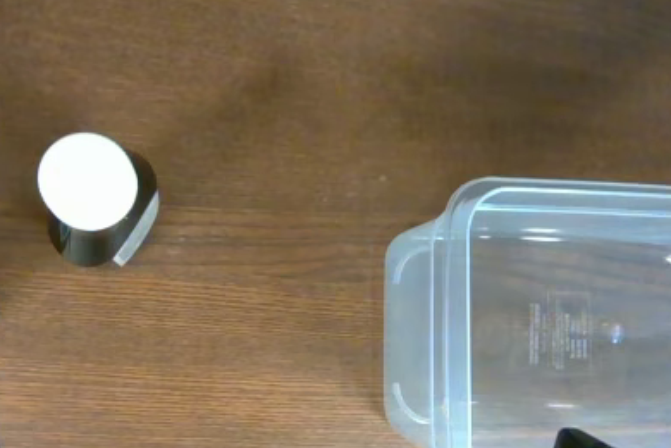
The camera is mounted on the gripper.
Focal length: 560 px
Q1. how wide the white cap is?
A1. 1.2 inches wide.

